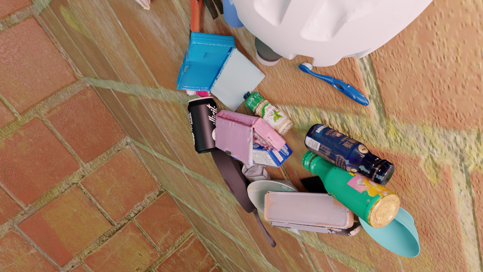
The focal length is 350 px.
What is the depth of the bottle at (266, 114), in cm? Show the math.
Endpoints: (245, 93), (289, 129)
True span ≈ 12.2 cm
Span in pixels = sqrt((289 - 245)^2 + (129 - 93)^2) = 57 px
Distance from the camera = focal length * true span / span in pixels = 350 * 12.2 / 57 = 74.9 cm
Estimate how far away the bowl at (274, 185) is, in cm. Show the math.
Endpoints: (253, 204), (290, 182)
True span ≈ 11.5 cm
Span in pixels = sqrt((290 - 253)^2 + (204 - 182)^2) = 43 px
Distance from the camera = focal length * true span / span in pixels = 350 * 11.5 / 43 = 93.6 cm
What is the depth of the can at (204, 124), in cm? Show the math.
Endpoints: (200, 97), (210, 151)
True span ≈ 15.1 cm
Span in pixels = sqrt((210 - 200)^2 + (151 - 97)^2) = 55 px
Distance from the camera = focal length * true span / span in pixels = 350 * 15.1 / 55 = 96.1 cm
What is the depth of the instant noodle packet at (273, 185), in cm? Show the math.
Endpoints: (243, 164), (298, 191)
True span ≈ 18.3 cm
Span in pixels = sqrt((298 - 243)^2 + (191 - 164)^2) = 61 px
Distance from the camera = focal length * true span / span in pixels = 350 * 18.3 / 61 = 105.0 cm
